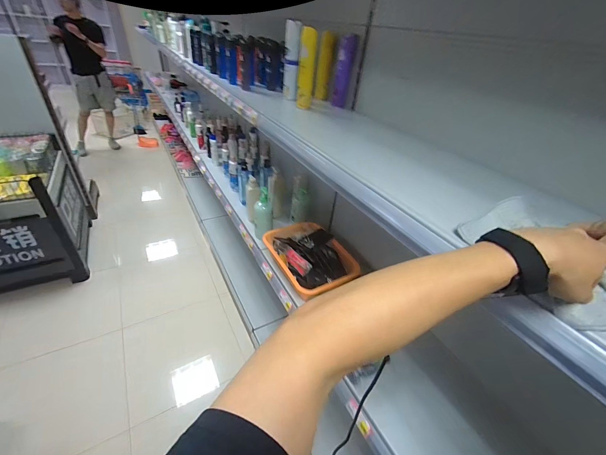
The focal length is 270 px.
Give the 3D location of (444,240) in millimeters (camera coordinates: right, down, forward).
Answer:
(220, 19, 423)

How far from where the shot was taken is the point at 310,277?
1063mm

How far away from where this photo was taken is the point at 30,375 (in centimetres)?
152.5

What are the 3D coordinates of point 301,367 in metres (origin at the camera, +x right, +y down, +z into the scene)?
(-0.002, 0.107, 0.209)

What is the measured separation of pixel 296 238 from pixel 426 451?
823 millimetres

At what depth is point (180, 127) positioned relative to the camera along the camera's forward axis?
8.292ft

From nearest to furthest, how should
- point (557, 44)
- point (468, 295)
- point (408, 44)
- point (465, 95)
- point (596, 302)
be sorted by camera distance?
point (468, 295), point (596, 302), point (557, 44), point (465, 95), point (408, 44)

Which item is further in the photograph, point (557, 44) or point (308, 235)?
point (308, 235)

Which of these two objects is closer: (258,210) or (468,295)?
(468,295)

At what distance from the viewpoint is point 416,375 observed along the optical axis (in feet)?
2.70

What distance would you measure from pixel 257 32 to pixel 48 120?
1.69m

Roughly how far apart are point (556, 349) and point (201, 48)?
1912mm

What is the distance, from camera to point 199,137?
2132 millimetres

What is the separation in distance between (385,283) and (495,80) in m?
0.61

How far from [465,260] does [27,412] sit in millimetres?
2242

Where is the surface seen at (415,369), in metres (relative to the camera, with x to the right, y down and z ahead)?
(0.342, 0.433, 0.832)

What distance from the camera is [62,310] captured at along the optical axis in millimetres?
1920

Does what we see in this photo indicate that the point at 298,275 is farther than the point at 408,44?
Yes

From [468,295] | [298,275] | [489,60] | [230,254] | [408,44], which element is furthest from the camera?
[230,254]

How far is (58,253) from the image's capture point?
174.7 cm

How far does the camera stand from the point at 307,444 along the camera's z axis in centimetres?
19.3

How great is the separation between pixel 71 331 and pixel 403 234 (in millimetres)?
2164

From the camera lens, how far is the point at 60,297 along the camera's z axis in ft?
6.69
